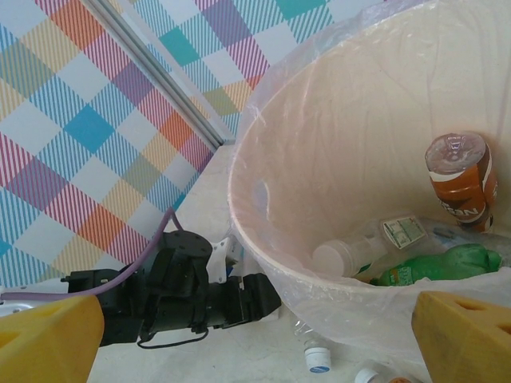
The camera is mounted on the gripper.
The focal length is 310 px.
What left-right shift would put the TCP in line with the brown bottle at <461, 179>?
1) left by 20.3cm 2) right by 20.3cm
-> 2
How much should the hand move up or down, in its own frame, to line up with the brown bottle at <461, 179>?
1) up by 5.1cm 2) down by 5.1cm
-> 2
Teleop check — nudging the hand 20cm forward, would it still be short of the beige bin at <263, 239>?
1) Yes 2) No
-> 2
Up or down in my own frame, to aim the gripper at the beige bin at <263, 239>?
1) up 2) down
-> 2
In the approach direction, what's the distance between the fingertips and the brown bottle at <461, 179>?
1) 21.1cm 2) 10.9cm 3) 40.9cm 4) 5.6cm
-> 1
